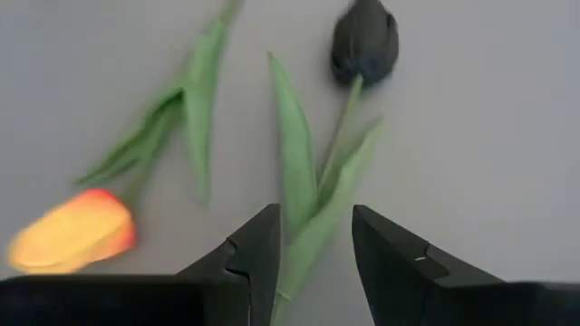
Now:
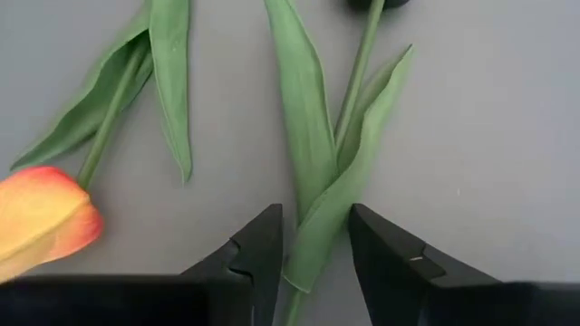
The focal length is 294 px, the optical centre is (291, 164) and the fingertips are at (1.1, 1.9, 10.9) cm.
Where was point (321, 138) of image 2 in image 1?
[306, 185]
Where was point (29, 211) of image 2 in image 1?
[89, 222]
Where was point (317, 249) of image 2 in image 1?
[302, 266]
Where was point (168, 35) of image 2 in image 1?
[198, 94]
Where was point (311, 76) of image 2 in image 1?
[302, 139]
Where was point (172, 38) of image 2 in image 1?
[200, 96]
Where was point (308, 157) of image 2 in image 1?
[296, 198]
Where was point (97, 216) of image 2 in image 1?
[136, 227]
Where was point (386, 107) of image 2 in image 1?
[358, 163]
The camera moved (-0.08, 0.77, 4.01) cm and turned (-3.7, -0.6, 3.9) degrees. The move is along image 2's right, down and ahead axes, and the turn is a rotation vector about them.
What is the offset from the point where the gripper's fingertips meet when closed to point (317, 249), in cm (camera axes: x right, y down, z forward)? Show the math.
Same point in image 1: (302, 266)
Lens distortion: small
Corrected for the turn = (302, 266) rotated by (3.7, 0.6, -3.9) degrees = (311, 244)
Parallax in x = 311 - 317 = -6 px, too small to triangulate
Depth by eye ≈ 10.5 cm
Right of the camera = (x - centre x) × depth / focal length = (317 - 291) × 10.5 / 294 = 0.9 cm
Down from the camera = (y - centre y) × depth / focal length = (249 - 164) × 10.5 / 294 = 3.0 cm
Offset = (right, down, depth) - fingertips = (0.9, 3.0, 10.5) - (1.1, 1.9, 10.9) = (-0.2, 1.1, -0.4) cm
If I closed now, would that point be between the fingertips? yes
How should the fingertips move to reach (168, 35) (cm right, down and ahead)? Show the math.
Same point in image 1: (198, 94)
Lens distortion: small
Corrected for the turn = (198, 94) rotated by (3.7, 0.6, -3.9) degrees = (195, 80)
Parallax in y = 80 - 35 = 45 px
Pixels from centre = 80 - 164 = -84 px
Depth = (focal length × move down - pixels from centre × move ahead) / parallax = (294 × 0.77 - (-84) × 4.01) / 45 = (226.38 - (-336.84)) / 45 = 563.22 / 45 = 12.5 cm
Right of the camera = (x - centre x) × depth / focal length = (168 - 291) × 12.5 / 294 = -5.2 cm
Down from the camera = (y - centre y) × depth / focal length = (35 - 164) × 12.5 / 294 = -5.5 cm
Offset = (right, down, depth) - fingertips = (-5.2, -5.5, 12.5) - (1.1, 1.9, 10.9) = (-6.3, -7.4, 1.6) cm
If I closed now, would that point be between the fingertips? no
